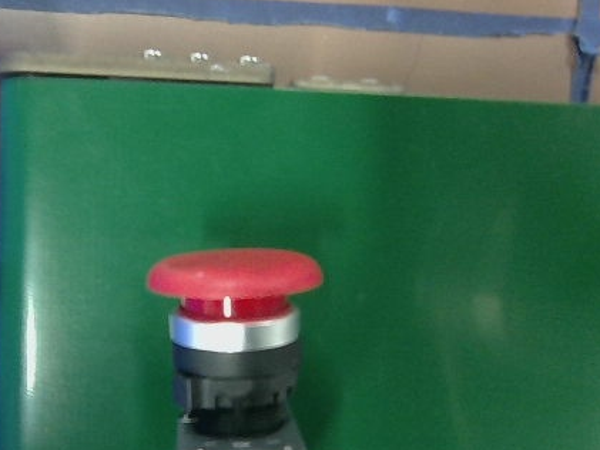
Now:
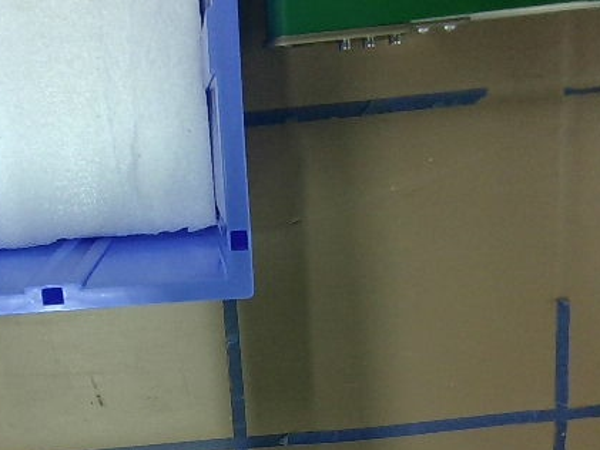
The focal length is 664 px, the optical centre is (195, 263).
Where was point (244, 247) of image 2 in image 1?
out of view
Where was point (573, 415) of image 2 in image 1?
out of view
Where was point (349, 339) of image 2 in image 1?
out of view
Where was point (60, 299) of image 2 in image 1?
out of view
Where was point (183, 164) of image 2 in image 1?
out of view
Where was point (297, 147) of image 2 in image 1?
out of view
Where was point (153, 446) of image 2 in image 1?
out of view
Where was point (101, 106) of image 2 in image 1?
out of view
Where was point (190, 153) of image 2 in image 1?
out of view
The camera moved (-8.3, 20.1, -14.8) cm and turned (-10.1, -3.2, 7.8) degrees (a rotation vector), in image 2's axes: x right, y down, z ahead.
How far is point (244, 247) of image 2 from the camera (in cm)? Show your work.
Same point in image 1: out of view, so can't triangulate
Depth by eye ~ 33.3 cm
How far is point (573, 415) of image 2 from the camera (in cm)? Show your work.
Same point in image 1: out of view, so can't triangulate
Depth by eye ~ 51.3 cm
